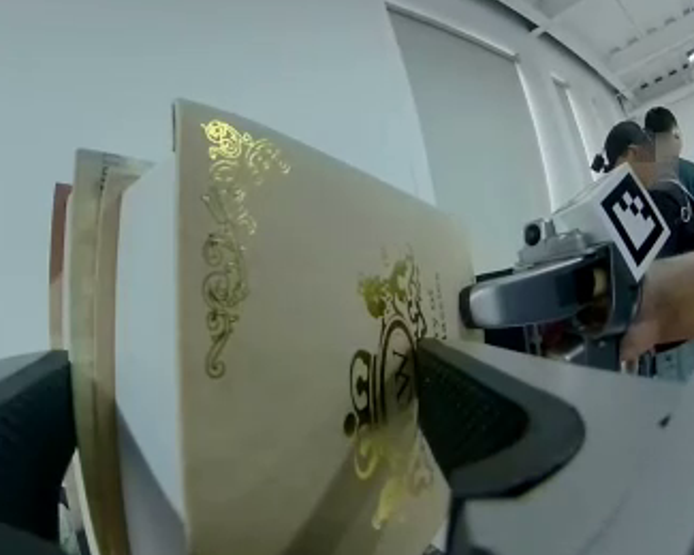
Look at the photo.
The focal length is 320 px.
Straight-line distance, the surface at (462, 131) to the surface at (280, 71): 115.3 cm.
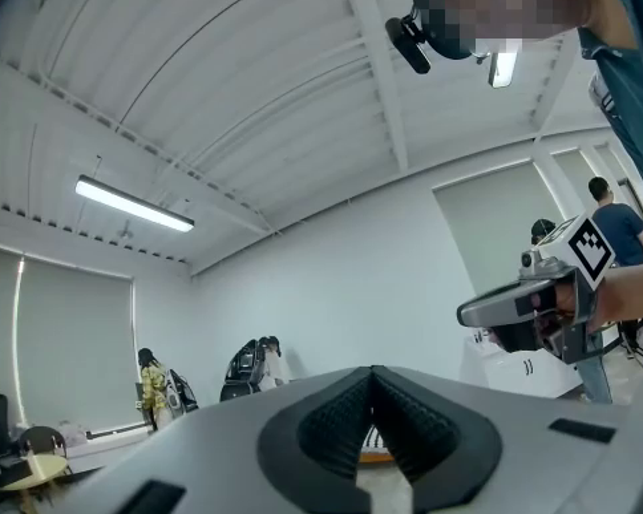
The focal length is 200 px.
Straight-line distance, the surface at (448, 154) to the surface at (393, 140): 79.0 cm.
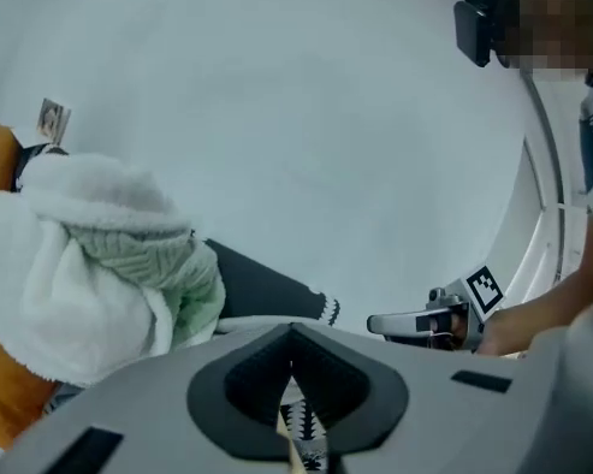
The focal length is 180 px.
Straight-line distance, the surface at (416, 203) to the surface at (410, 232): 11.2 cm.
